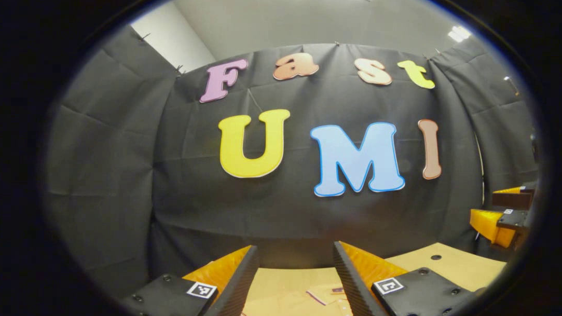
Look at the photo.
Q1. Ranking the spot at pixel (164, 241) and the spot at pixel (384, 274) by distance from the camera, which comes out farther?
A: the spot at pixel (384, 274)
B: the spot at pixel (164, 241)
A1. B

Q2. What's the range from the camera to the spot at pixel (380, 129)?
A: 546 millimetres
B: 258 millimetres
A2. A

Q3. how far away is the spot at pixel (368, 263) from the camera in this shot
A: 77 millimetres
B: 108 millimetres
A3. A

Q4. At what distance from the camera does the spot at pixel (348, 55) appear?
A: 980 millimetres
B: 646 millimetres
A4. B

